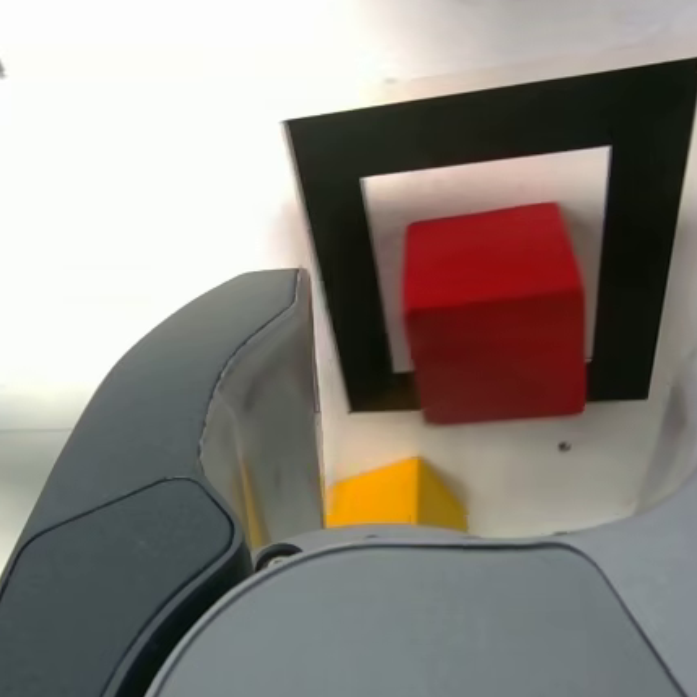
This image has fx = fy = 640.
I want a half-size crop that includes the red cube at pixel [493, 280]. Which half do I discard, left or right?
left

If a grasp were aimed at the exact centre of this view, on which side of the gripper would the red cube at pixel [493, 280] be, left or right?
right

